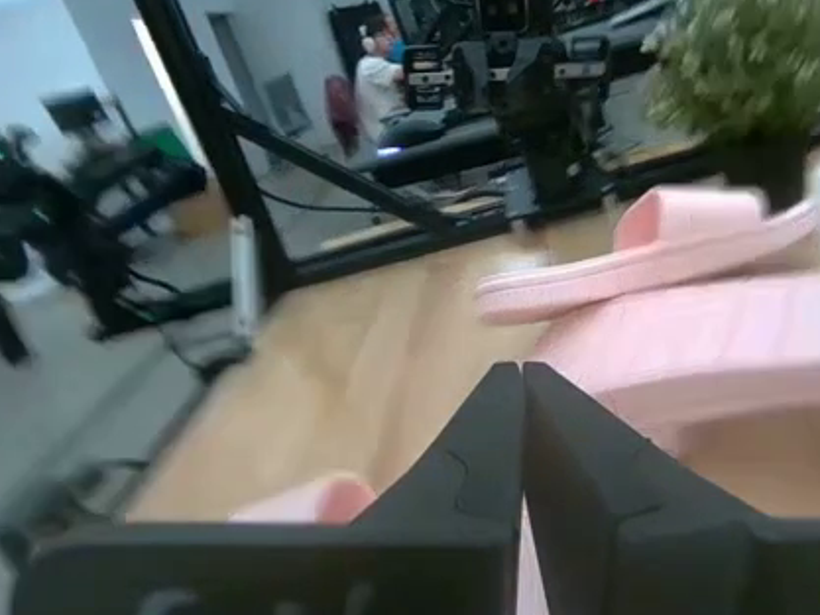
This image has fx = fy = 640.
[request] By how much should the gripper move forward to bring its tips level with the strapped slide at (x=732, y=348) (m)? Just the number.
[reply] 0.178
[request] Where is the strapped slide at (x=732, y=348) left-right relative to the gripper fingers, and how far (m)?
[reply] right 0.117
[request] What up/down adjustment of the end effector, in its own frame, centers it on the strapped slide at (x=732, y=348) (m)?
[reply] down 0.085
